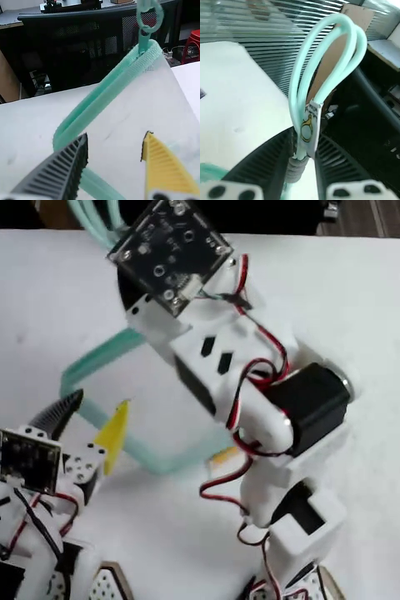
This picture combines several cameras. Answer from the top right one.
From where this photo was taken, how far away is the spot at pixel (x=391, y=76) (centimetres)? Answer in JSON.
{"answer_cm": 130}
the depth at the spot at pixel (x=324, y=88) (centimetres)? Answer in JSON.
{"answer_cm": 11}
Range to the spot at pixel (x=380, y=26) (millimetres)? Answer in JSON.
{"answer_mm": 1357}
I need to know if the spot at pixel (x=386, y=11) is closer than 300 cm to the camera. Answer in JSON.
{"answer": true}
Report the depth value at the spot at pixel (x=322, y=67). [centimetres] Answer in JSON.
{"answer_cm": 111}
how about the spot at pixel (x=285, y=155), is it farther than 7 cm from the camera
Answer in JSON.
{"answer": true}
